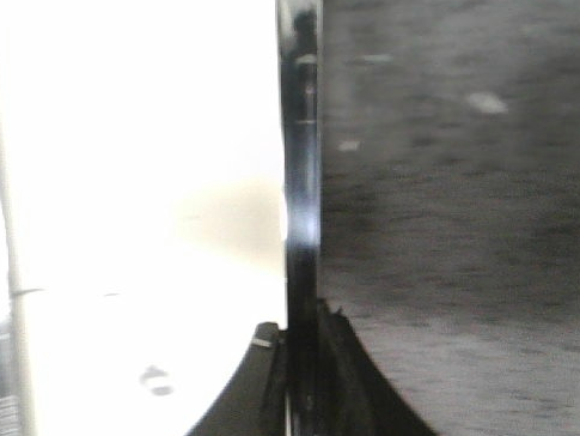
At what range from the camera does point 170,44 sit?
0.503 ft

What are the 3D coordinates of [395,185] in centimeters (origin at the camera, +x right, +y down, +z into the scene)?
(2.9, -0.9, 16.1)

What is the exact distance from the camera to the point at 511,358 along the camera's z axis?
0.172 meters

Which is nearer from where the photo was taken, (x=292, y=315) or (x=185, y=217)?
(x=292, y=315)

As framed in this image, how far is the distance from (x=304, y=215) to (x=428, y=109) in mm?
44

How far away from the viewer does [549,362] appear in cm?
17.2

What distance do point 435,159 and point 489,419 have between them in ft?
0.262

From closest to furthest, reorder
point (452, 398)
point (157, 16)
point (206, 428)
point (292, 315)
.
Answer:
1. point (206, 428)
2. point (292, 315)
3. point (157, 16)
4. point (452, 398)

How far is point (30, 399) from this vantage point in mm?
179

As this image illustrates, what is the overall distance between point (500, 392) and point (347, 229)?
0.220 ft

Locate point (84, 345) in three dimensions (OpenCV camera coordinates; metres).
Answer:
(-0.060, 0.037, 0.174)

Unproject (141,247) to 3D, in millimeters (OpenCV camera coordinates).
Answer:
(-42, 8, 167)

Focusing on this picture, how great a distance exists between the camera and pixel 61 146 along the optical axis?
0.161 metres

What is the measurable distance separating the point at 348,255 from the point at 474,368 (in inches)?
1.98

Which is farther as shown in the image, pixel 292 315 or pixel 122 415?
pixel 122 415

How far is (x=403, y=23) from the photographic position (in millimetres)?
152

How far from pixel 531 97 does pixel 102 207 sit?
12.0 centimetres

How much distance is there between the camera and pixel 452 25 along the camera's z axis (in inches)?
5.97

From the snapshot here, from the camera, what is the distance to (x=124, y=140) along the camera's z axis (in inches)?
6.28

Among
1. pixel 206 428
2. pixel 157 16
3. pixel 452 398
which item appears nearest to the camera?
pixel 206 428

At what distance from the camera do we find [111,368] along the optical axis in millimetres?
176

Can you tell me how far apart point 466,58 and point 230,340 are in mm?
102
